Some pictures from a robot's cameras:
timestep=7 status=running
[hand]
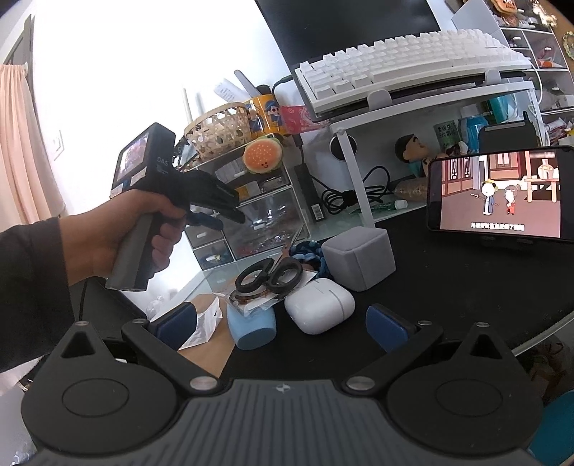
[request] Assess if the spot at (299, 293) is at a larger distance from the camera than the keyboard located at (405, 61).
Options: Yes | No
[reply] No
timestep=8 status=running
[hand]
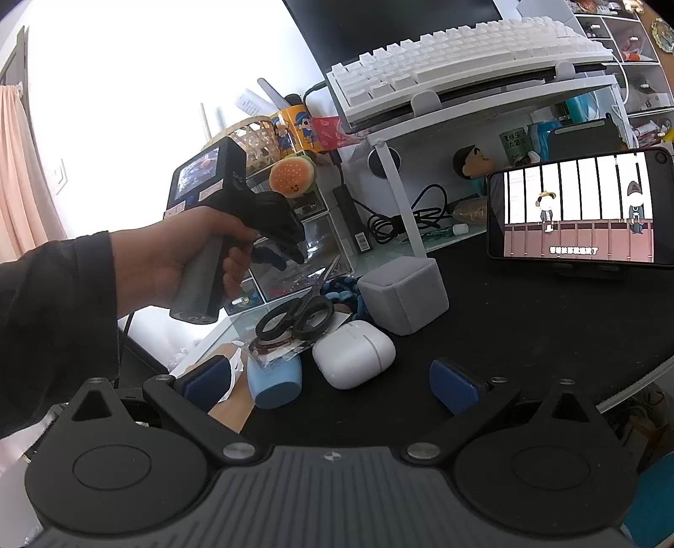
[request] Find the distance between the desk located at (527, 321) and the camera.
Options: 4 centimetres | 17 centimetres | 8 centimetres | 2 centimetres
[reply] 17 centimetres
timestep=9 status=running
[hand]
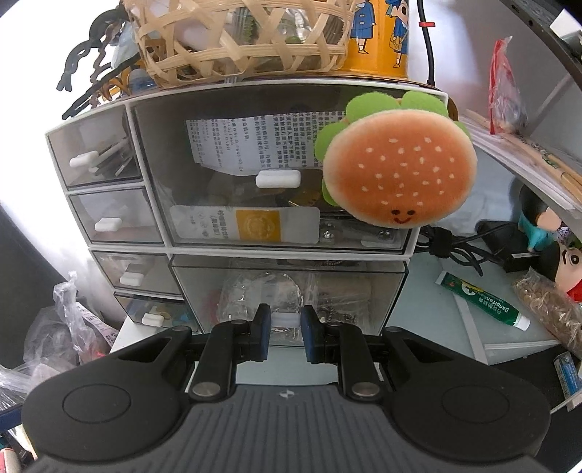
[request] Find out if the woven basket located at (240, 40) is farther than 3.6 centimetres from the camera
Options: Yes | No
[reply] Yes
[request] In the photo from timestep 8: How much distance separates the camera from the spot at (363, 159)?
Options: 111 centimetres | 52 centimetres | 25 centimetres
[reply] 52 centimetres
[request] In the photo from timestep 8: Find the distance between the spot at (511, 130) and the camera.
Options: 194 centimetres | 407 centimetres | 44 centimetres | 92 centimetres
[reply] 44 centimetres
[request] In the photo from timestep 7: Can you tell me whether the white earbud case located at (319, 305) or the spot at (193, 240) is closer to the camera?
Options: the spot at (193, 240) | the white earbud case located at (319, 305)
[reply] the white earbud case located at (319, 305)
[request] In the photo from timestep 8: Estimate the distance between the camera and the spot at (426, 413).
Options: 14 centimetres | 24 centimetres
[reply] 14 centimetres
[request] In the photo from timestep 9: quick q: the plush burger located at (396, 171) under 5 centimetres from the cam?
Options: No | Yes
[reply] No
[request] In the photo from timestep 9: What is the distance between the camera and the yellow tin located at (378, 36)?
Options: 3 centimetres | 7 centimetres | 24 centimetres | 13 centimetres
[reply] 13 centimetres
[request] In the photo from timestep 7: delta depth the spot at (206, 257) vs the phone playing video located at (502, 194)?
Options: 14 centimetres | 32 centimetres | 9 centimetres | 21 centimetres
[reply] 32 centimetres
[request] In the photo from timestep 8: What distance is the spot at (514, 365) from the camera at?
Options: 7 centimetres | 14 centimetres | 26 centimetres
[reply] 14 centimetres
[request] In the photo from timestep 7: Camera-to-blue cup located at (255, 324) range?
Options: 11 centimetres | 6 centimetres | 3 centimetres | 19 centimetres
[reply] 19 centimetres
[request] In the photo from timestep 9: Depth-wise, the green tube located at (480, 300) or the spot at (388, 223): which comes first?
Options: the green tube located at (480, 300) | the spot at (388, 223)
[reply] the spot at (388, 223)
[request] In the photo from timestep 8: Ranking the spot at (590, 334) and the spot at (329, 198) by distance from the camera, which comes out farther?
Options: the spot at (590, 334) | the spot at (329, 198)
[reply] the spot at (329, 198)
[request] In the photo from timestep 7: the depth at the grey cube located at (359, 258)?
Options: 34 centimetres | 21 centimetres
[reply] 21 centimetres
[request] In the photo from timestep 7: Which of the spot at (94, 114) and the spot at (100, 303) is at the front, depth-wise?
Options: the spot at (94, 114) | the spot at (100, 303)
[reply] the spot at (94, 114)
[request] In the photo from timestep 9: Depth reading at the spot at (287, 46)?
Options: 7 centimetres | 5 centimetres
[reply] 7 centimetres
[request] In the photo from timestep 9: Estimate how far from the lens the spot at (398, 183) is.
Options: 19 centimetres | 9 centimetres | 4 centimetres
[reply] 9 centimetres
